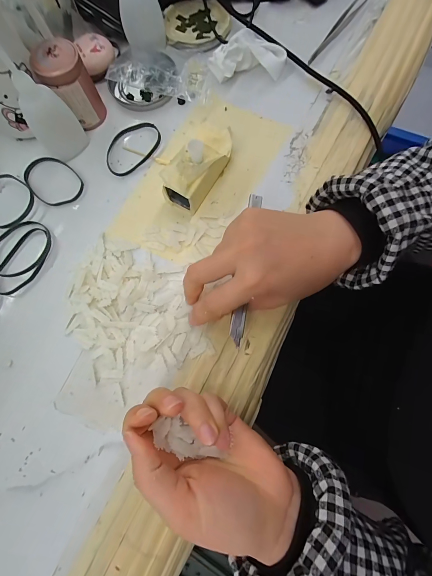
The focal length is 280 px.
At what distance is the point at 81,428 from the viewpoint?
24.0 centimetres

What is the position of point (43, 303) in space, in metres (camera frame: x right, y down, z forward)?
(-0.165, 0.015, 0.266)

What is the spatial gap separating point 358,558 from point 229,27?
517 mm

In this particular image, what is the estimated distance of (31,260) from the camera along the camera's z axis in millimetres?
272

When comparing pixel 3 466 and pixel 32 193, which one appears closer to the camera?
pixel 3 466

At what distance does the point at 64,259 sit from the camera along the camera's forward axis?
0.276 m

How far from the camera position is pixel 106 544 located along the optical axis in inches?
8.55

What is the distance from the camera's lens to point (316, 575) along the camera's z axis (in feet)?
0.492

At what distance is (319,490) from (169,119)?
1.203 ft

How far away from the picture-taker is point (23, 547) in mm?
220

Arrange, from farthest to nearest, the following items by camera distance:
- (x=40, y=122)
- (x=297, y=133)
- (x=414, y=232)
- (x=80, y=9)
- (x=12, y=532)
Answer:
(x=80, y=9) → (x=297, y=133) → (x=40, y=122) → (x=12, y=532) → (x=414, y=232)

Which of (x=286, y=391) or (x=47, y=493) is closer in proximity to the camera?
(x=47, y=493)

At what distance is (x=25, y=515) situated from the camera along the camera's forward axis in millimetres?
225

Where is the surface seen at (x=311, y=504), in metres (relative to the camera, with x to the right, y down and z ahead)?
(0.064, 0.144, 0.184)

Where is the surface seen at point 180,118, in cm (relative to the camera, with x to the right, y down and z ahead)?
(-3.9, -18.7, 30.6)

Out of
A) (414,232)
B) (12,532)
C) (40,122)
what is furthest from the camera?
(40,122)

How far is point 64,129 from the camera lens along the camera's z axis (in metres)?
0.282

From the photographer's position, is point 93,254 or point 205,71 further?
point 205,71

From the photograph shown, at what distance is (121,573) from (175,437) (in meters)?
0.125

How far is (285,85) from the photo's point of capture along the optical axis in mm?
317

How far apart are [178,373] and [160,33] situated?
15.07 inches

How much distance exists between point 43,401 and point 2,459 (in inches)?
2.17

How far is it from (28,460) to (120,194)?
0.259 meters
